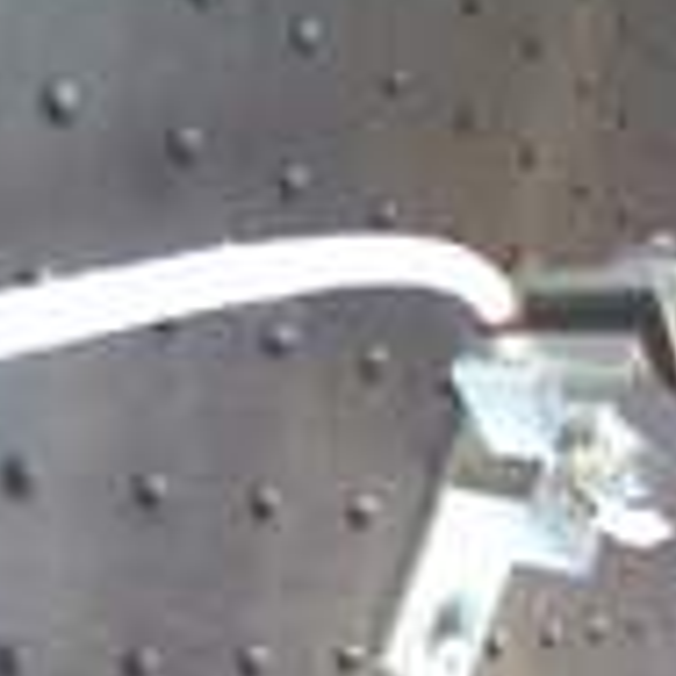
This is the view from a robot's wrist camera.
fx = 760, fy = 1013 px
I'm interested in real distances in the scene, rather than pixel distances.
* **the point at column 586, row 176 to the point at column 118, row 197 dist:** 14.2 centimetres
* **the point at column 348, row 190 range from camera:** 16.2 centimetres
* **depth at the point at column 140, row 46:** 13.3 centimetres
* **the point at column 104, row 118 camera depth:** 12.9 centimetres
